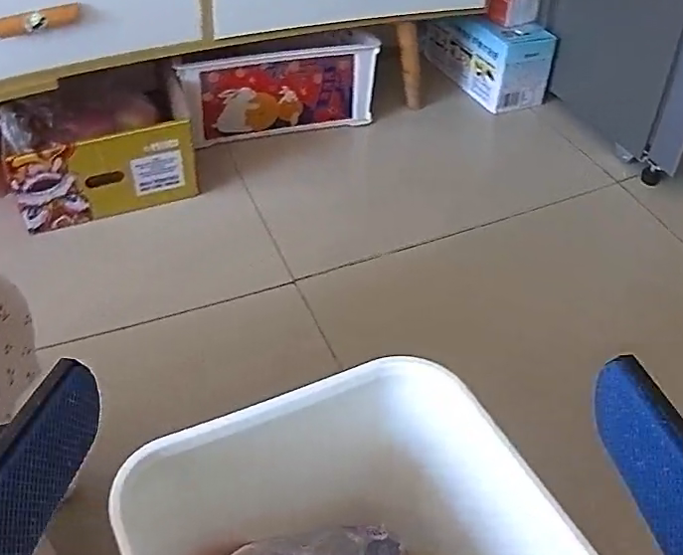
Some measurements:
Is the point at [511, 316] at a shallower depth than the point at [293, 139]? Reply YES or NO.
YES
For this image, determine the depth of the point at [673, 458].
~3 inches
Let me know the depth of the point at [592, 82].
~40 inches
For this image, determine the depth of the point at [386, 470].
~17 inches
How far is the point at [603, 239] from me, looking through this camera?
~35 inches
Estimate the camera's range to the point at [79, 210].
~33 inches
